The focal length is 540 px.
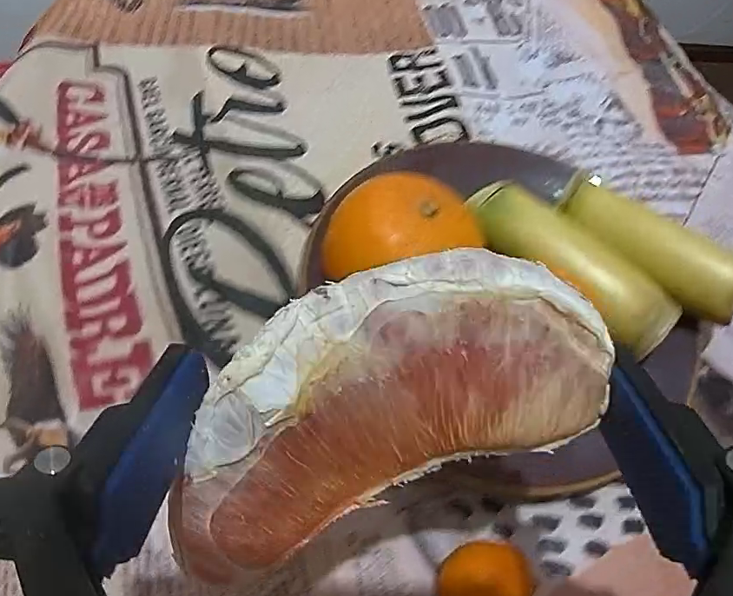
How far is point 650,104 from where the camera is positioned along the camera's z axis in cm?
35.6

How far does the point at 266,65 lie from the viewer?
373 millimetres

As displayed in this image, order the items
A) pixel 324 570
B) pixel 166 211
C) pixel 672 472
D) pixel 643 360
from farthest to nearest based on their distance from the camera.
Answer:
pixel 166 211
pixel 643 360
pixel 324 570
pixel 672 472

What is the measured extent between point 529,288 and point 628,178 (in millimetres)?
256

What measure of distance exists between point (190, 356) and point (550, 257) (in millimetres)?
174

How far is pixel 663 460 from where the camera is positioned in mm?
77

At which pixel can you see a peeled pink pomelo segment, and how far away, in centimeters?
(399,410), 10.1 centimeters

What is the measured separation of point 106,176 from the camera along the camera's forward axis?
0.958 feet

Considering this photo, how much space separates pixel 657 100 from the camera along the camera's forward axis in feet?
1.18

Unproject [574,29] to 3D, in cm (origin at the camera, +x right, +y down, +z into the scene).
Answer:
(18.2, -22.9, 39.8)

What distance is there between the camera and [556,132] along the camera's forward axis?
0.34 metres

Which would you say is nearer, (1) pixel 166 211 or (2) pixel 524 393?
(2) pixel 524 393

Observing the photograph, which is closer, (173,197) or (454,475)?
(454,475)

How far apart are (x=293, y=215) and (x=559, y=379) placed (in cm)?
20.4

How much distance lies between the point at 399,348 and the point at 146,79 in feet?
1.12

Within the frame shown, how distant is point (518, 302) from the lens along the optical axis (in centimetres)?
9.9

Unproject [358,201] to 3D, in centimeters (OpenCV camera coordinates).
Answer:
(-0.3, -3.8, 21.0)

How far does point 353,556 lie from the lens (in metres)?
0.18
